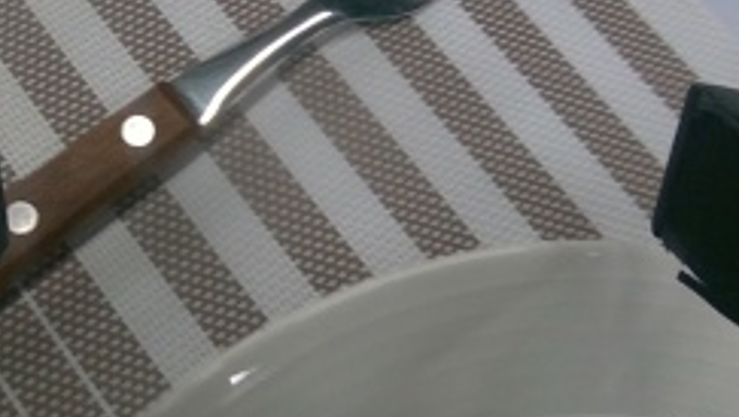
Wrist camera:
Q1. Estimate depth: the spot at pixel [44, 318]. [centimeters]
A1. 12.3 centimeters from the camera.

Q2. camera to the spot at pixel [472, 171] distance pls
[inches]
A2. The depth is 5.8 inches.

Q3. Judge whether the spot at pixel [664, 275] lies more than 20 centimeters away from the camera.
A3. No

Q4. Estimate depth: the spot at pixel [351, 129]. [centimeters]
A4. 14.4 centimeters.

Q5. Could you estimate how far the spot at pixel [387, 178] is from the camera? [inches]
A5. 5.6 inches, roughly.

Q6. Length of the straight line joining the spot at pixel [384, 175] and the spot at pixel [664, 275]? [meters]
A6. ~0.057 meters

